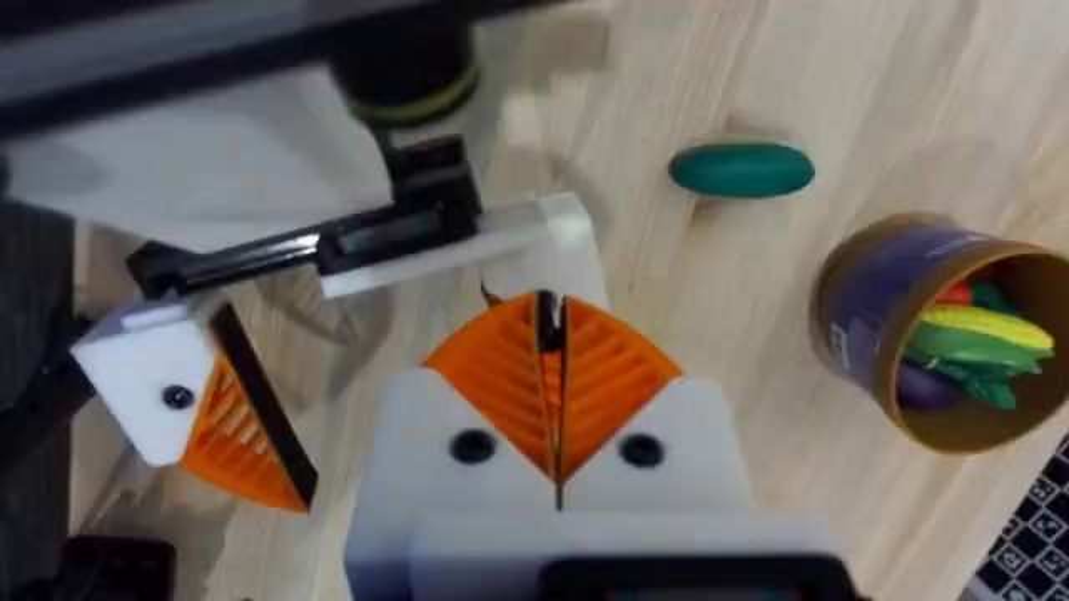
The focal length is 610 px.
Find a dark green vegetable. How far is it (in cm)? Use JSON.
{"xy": [739, 167], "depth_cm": 36.9}
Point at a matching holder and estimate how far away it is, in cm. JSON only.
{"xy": [869, 318], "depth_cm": 37.8}
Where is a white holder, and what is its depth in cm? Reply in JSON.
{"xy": [538, 236], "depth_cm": 19.3}
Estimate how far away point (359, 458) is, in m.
0.436
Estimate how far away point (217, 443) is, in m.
0.230
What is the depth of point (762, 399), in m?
0.472
